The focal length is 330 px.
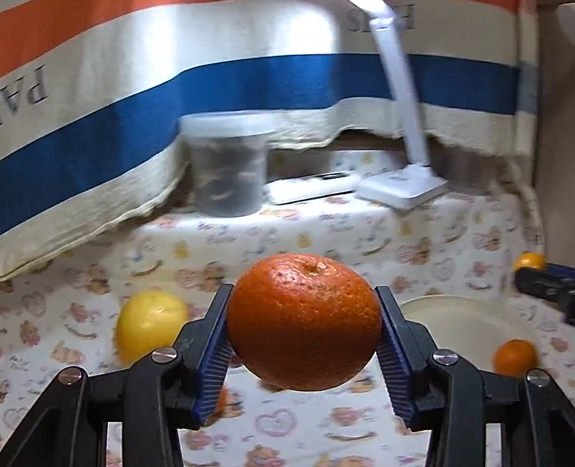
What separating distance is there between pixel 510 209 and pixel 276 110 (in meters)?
0.39

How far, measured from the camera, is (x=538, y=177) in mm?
420

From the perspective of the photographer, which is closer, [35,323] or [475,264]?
[35,323]

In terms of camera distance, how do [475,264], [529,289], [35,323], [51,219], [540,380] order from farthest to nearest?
[475,264] → [35,323] → [51,219] → [529,289] → [540,380]

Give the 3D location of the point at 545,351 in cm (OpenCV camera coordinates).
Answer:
(32.5, 16.0, 30.7)

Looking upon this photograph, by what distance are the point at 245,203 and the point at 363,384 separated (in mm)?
226

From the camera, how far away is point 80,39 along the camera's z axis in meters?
0.21

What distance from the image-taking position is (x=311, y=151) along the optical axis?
1.499 ft

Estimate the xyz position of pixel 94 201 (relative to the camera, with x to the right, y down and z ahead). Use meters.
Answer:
(-0.177, -0.026, 0.265)

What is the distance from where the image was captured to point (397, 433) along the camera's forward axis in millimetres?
239

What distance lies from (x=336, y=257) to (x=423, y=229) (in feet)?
0.41

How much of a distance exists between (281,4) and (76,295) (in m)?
0.40

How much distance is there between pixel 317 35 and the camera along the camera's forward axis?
321 millimetres

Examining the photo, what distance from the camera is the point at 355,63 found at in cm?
40.9

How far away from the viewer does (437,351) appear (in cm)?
8.0

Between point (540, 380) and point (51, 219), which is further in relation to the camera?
point (51, 219)

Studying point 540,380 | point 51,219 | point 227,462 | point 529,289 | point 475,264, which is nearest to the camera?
point 540,380

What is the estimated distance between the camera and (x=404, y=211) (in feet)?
1.26

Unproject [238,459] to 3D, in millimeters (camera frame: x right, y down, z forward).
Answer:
(-42, 184, 221)

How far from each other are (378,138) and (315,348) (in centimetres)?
46.8

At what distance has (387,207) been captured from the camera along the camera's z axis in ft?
1.25

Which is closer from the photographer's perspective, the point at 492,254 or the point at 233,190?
the point at 233,190

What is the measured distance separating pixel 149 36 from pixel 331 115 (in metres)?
0.23
